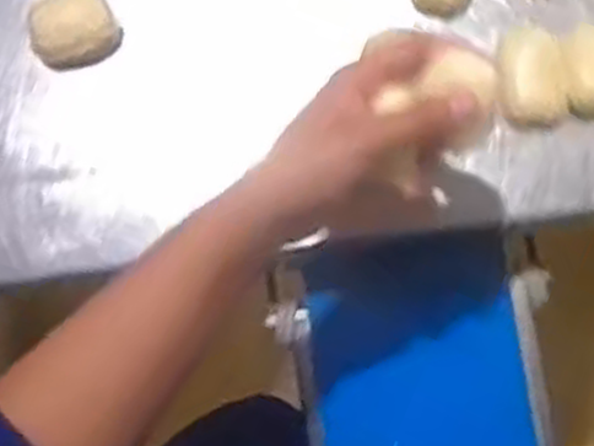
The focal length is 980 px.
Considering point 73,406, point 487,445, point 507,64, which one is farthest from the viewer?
point 487,445

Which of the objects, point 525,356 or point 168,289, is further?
point 525,356

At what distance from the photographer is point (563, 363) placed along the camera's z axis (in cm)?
147.7

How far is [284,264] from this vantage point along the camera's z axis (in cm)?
76.4

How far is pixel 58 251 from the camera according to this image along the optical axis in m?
0.66

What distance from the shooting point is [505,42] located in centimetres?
63.5

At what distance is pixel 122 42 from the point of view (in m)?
0.68

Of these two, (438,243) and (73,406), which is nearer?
(73,406)

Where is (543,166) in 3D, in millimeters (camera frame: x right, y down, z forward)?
(162, -37, 634)

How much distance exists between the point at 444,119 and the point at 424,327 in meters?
0.28

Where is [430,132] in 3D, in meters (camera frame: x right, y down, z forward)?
(0.064, -0.044, 0.470)

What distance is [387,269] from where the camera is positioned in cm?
73.0

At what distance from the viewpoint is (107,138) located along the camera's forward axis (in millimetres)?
669

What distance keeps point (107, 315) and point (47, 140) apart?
0.24 m

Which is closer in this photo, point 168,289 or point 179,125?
point 168,289

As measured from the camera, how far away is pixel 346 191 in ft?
1.57

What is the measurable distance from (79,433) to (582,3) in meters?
0.43

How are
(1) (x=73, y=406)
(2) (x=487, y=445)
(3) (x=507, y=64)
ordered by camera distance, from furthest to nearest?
(2) (x=487, y=445) > (3) (x=507, y=64) > (1) (x=73, y=406)

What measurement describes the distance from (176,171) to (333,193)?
0.22 metres

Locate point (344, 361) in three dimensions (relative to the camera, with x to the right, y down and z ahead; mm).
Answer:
(35, 101, 722)

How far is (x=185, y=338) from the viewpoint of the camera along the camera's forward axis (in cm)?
47.4

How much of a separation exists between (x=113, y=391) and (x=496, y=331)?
342 mm

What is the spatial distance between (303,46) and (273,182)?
23.8 cm
